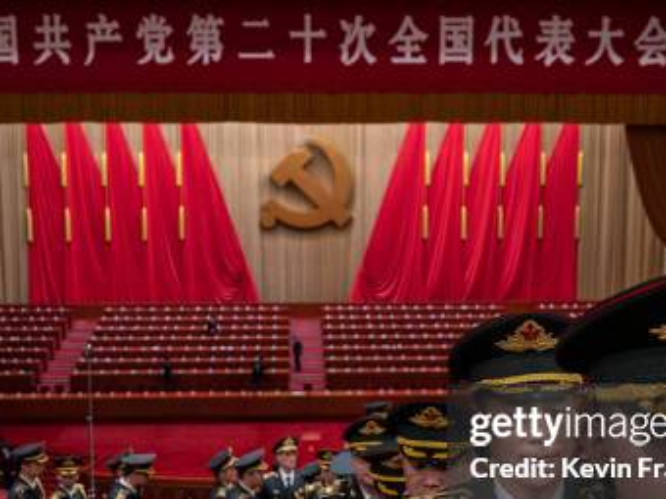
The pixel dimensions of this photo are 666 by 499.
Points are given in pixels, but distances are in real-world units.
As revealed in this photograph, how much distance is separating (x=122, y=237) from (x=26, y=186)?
2222 millimetres

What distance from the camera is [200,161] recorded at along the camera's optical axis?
20.5 meters

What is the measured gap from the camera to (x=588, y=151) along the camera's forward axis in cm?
2038

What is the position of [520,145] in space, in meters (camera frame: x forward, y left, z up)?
(20.16, -3.70, 2.05)

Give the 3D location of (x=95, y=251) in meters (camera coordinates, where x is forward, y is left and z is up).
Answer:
(20.20, 4.74, -0.04)

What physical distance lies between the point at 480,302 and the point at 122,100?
1033 cm

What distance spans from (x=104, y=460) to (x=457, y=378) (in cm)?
1003

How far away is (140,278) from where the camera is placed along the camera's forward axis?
66.4 feet

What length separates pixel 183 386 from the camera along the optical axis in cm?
1418

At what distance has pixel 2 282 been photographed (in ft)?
67.3

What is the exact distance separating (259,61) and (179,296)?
998cm

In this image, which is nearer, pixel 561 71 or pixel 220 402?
pixel 561 71

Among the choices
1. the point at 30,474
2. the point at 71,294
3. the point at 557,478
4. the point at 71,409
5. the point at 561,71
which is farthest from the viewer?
the point at 71,294

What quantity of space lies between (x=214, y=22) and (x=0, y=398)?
5979 mm

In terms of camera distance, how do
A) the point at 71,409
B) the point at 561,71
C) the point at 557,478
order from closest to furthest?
1. the point at 557,478
2. the point at 561,71
3. the point at 71,409

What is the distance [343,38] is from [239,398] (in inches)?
207

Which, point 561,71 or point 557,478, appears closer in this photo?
point 557,478

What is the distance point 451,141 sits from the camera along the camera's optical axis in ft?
66.9

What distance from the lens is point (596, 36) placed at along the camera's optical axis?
11.1 meters

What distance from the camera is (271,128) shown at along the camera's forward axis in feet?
67.8

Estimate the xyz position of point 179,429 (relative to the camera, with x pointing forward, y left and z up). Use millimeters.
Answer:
(13317, 2040, -2391)

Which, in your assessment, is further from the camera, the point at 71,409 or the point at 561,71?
the point at 71,409

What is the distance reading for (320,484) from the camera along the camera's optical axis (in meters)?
6.05
